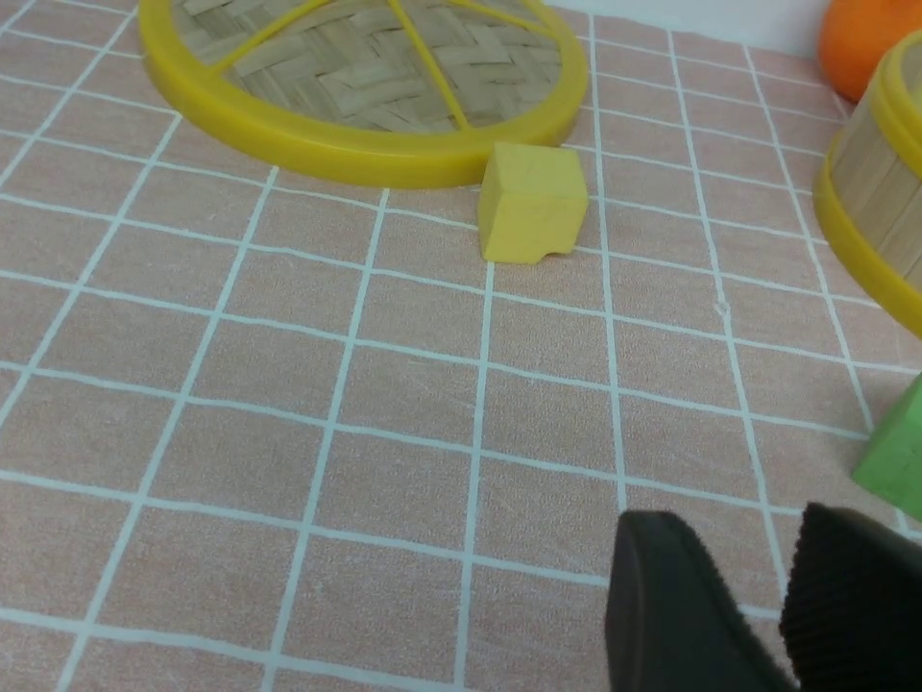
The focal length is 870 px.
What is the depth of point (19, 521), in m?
0.234
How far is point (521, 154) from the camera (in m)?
0.346
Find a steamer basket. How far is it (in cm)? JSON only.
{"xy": [915, 210], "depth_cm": 34.8}
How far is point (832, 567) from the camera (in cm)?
10.7
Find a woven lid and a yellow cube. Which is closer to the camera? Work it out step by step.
Woven lid: at (327, 59), depth ~ 38.4 cm
Yellow cube: at (536, 195), depth ~ 32.8 cm
Comparison: 32.8 < 38.4
Answer: yellow cube
